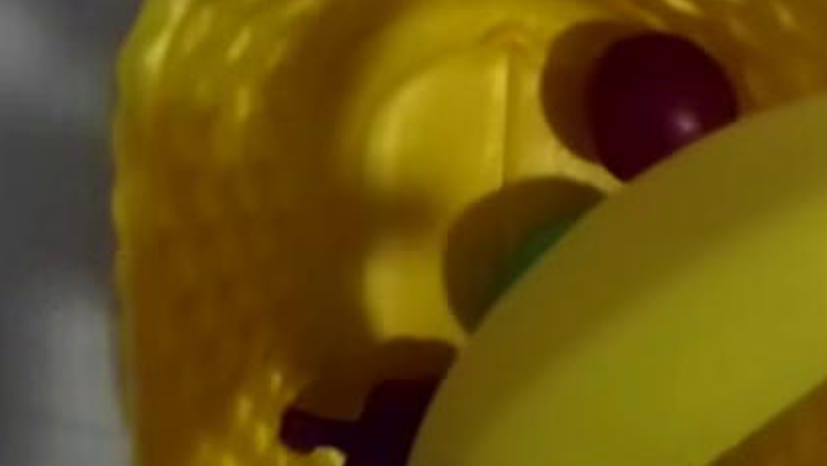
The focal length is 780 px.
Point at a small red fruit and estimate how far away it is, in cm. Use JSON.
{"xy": [659, 95], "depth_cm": 21.6}
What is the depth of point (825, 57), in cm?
18.1
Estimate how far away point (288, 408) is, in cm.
23.6
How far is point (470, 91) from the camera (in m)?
0.237
